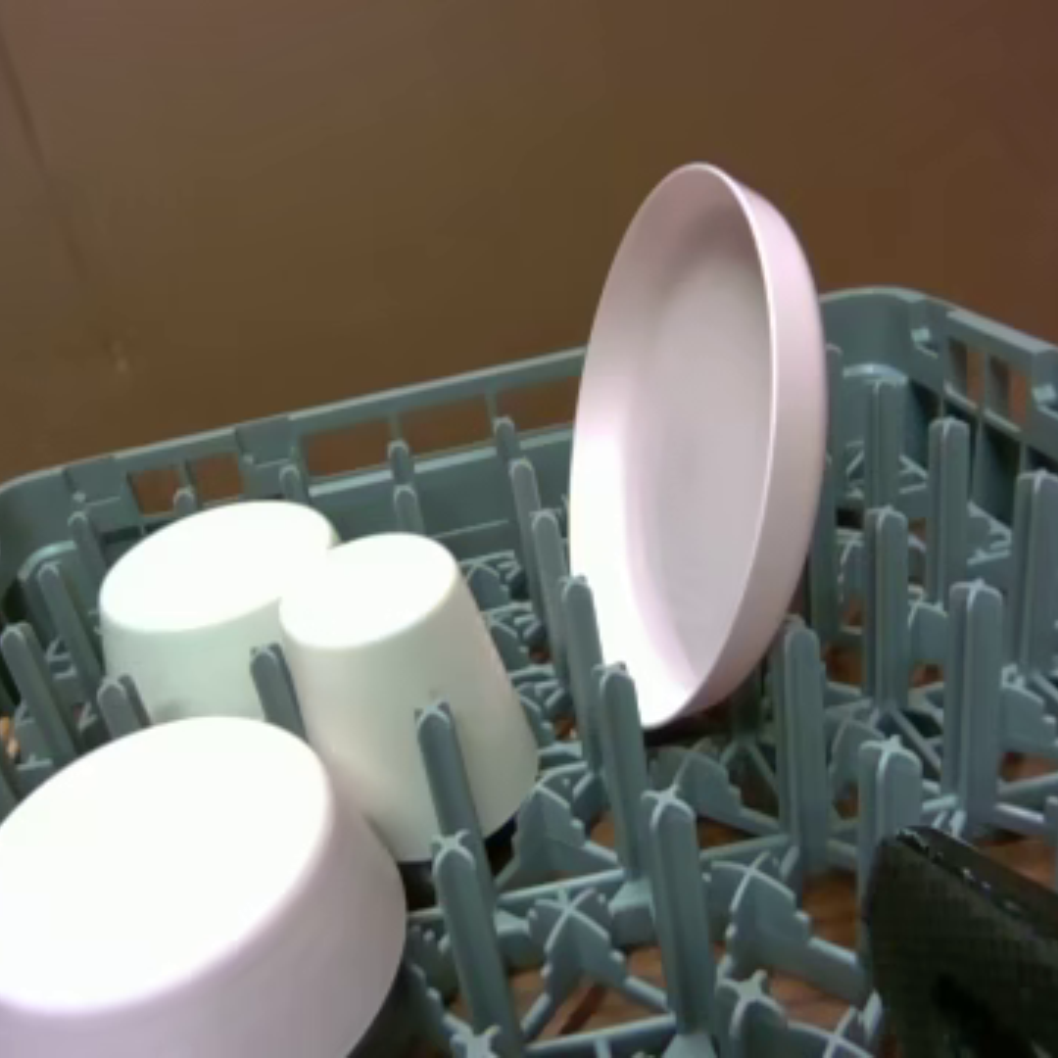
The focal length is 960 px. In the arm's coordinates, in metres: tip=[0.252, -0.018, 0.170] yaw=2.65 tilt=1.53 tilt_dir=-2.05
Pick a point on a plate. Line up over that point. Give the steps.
Plate: pixel (697, 456)
Where the gripper would land: below the image
Gap right in the image ≈ 0.083 m
Gap up in the image ≈ 0.245 m
Image right, in the arm's axes = (cos(yaw), sin(yaw)) = (cos(2.65), sin(2.65)) = (-0.882, 0.472)
Image up, in the arm's axes = (-sin(yaw), cos(yaw)) = (-0.472, -0.882)
Move = gap right × image right + gap up × image up = 0.083 × (-0.882, 0.472) + 0.245 × (-0.472, -0.882) = (-0.189, -0.177) m
New position = tip + move = (0.252, -0.018) + (-0.189, -0.177) = (0.063, -0.195) m
Distance to move = √((-0.189)² + (-0.177)²) = 0.259 m
Lined up before the move (within 0.02 m)? 0.259 ≥ 0.02, so no
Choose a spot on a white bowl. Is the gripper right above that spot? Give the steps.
White bowl: pixel (186, 900)
Where the gripper would land: below the image
Gap right in the image ≈ -0.073 m
Gap up in the image ≈ 0.085 m
Image right, in the arm's axes = (cos(yaw), sin(yaw)) = (cos(2.65), sin(2.65)) = (-0.882, 0.472)
Image up, in the arm's axes = (-sin(yaw), cos(yaw)) = (-0.472, -0.882)
Move = gap right × image right + gap up × image up = -0.073 × (-0.882, 0.472) + 0.085 × (-0.472, -0.882) = (0.024, -0.109) m
New position = tip + move = (0.252, -0.018) + (0.024, -0.109) = (0.276, -0.127) m
Distance to move = √(0.024² + (-0.109)²) = 0.112 m
Lined up (within 0.02 m)? 0.112 ≥ 0.02, so no
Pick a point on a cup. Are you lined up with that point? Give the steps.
Cup: pixel (389, 648)
Where the gripper would land: below the image
Gap right in the image ≈ -0.025 m
Gap up in the image ≈ 0.155 m
Image right, in the arm's axes = (cos(yaw), sin(yaw)) = (cos(2.65), sin(2.65)) = (-0.882, 0.472)
Image up, in the arm's axes = (-sin(yaw), cos(yaw)) = (-0.472, -0.882)
Move = gap right × image right + gap up × image up = -0.025 × (-0.882, 0.472) + 0.155 × (-0.472, -0.882) = (-0.051, -0.149) m
New position = tip + move = (0.252, -0.018) + (-0.051, -0.149) = (0.201, -0.167) m
Distance to move = √((-0.051)² + (-0.149)²) = 0.157 m
Lined up (within 0.02 m)? 0.157 ≥ 0.02, so no
